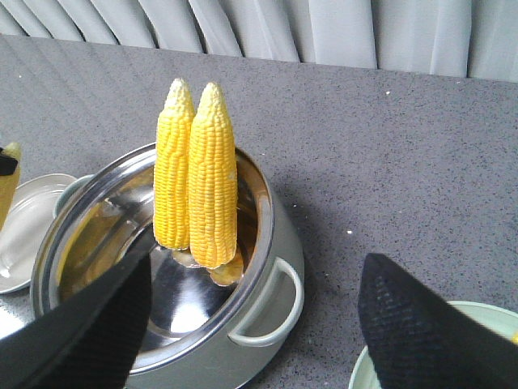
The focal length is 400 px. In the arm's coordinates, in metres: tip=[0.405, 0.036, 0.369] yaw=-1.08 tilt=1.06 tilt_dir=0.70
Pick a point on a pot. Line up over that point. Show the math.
Pot: at (213, 335)
Spot straight below the gripper: below the image
Offset right in the image ≈ -0.090 m
Offset up in the image ≈ 0.039 m
Image right, in the arm's axes = (cos(yaw), sin(yaw)) = (cos(-1.08), sin(-1.08)) = (0.471, -0.882)
Image up, in the arm's axes = (-sin(yaw), cos(yaw)) = (0.882, 0.471)
Move = offset right * image right + offset up * image up = -0.090 * (0.471, -0.882) + 0.039 * (0.882, 0.471) = (-0.008, 0.098) m
New position = tip + move = (0.405, 0.036) + (-0.008, 0.098) = (0.397, 0.134) m
Distance to move = sqrt((-0.008)^2 + 0.098^2) = 0.098 m
Lined up before the move (within 0.02 m)? 0.098 >= 0.02, so no
